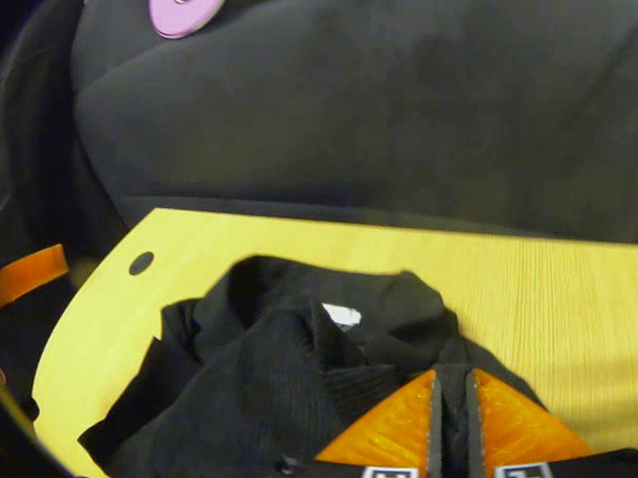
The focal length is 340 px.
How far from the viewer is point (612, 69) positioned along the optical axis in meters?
0.19

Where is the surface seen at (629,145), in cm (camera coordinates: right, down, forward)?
(28.2, -11.3, 21.7)

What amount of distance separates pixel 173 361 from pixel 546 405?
0.33 meters

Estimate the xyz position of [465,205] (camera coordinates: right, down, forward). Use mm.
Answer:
(163, -45, 361)

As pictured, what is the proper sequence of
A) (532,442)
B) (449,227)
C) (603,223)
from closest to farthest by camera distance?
1. (532,442)
2. (603,223)
3. (449,227)

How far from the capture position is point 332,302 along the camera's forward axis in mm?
320

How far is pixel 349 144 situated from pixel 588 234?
0.30 meters

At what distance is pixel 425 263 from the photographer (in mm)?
347

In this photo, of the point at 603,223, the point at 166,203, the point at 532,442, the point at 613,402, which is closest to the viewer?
the point at 532,442

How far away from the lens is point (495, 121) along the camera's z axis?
0.29 m

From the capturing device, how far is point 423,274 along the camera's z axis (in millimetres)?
335

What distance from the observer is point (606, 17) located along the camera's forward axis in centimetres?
16.3

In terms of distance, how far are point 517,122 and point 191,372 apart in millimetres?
411

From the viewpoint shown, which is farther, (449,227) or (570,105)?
(449,227)

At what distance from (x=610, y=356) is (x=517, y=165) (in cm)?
23.3

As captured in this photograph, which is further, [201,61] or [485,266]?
[201,61]

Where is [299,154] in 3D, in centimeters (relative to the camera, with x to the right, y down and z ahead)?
(-2.9, -12.0, 42.9)

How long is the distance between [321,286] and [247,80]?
304 mm

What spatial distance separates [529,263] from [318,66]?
0.34 meters

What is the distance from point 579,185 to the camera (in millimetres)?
272

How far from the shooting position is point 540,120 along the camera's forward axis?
261 mm

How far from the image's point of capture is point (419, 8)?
25.6cm

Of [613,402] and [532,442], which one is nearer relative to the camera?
[532,442]
